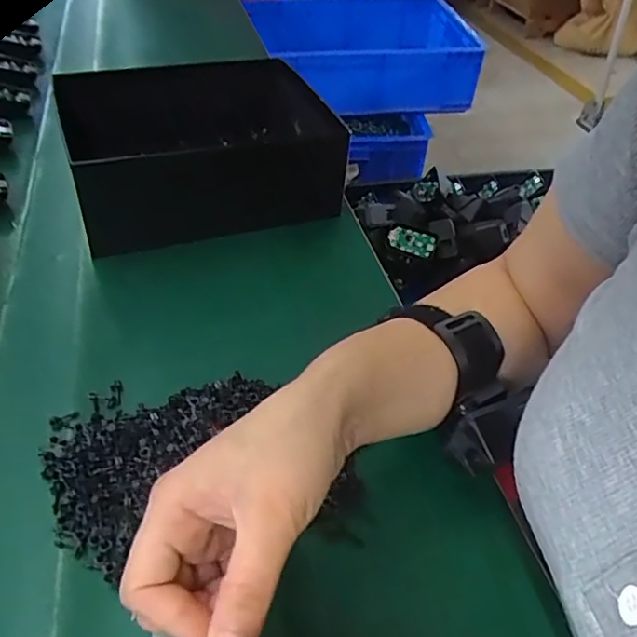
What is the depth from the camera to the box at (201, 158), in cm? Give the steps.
Edges: (72, 177), (347, 129)
Actual size parallel to the image plane ≈ 26.8 cm
Apparent size = √((347 − 72)² + (177 − 129)²) = 279 px
Focal length ≈ 580 px
Distance from the camera = focal length × actual size ÷ apparent size = 580 × 26.8 ÷ 279 = 55.7 cm
